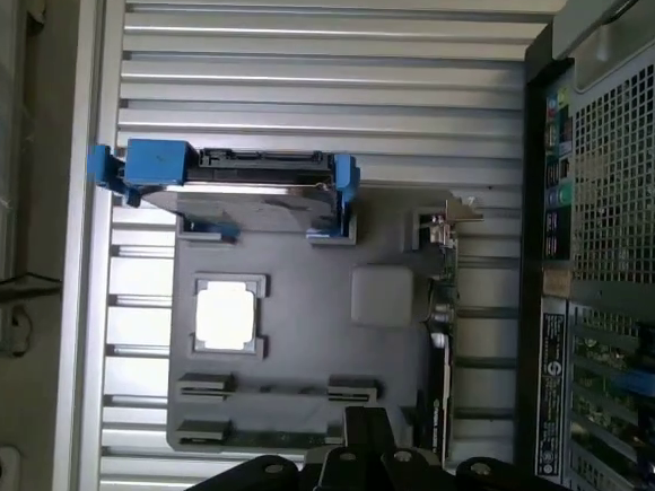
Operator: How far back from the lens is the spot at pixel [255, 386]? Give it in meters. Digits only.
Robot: 0.333
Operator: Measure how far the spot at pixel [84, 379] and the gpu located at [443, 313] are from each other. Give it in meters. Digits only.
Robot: 0.282
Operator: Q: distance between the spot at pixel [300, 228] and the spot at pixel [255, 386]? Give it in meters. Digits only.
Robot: 0.125
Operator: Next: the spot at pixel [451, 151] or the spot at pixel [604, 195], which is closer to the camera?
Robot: spot at pixel [604, 195]
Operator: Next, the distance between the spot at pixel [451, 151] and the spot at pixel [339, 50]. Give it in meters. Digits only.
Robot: 0.120
